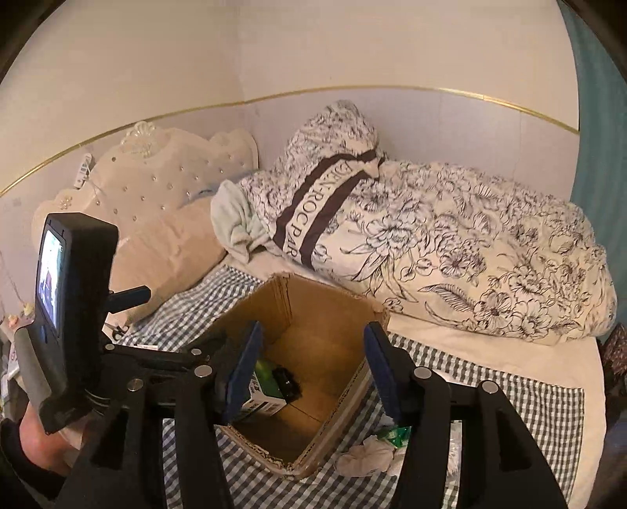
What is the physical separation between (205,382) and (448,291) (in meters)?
0.498

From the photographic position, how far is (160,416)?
2.42 inches

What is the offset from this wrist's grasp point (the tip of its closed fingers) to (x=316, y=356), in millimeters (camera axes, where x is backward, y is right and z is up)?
(-326, 6, -149)

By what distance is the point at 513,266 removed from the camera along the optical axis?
1.384 feet

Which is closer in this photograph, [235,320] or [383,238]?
[235,320]

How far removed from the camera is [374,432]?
0.318 m

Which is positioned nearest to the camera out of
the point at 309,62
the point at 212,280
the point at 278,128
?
the point at 212,280

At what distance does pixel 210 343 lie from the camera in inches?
6.34

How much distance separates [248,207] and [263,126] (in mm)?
1060

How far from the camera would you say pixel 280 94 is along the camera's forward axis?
1277 millimetres

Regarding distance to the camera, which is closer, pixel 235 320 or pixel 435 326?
pixel 235 320

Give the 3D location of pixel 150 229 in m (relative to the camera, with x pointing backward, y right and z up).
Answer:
(-0.698, -0.565, 0.118)

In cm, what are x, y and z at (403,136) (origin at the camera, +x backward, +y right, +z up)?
(-100.5, 43.7, 62.0)

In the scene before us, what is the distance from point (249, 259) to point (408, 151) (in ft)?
2.940

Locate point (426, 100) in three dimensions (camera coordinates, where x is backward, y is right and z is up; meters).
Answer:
(-0.840, 0.520, 0.752)

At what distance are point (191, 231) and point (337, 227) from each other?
1.597ft

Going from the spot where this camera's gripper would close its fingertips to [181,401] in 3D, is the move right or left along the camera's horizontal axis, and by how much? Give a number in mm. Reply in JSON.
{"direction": "left", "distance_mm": 44}

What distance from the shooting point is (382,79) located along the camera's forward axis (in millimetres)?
903

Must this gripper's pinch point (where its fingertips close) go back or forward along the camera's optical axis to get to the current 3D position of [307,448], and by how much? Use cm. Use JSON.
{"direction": "forward", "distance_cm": 6.8}

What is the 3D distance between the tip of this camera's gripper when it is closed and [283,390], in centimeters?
30.2

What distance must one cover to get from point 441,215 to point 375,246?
193 mm

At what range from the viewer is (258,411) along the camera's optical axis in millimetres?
315

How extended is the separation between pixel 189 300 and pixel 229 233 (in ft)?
0.809

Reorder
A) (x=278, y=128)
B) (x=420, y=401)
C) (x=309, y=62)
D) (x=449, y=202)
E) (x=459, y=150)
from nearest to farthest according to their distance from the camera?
1. (x=420, y=401)
2. (x=449, y=202)
3. (x=459, y=150)
4. (x=309, y=62)
5. (x=278, y=128)

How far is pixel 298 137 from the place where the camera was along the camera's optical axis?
0.818 metres

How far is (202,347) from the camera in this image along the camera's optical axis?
0.151 metres
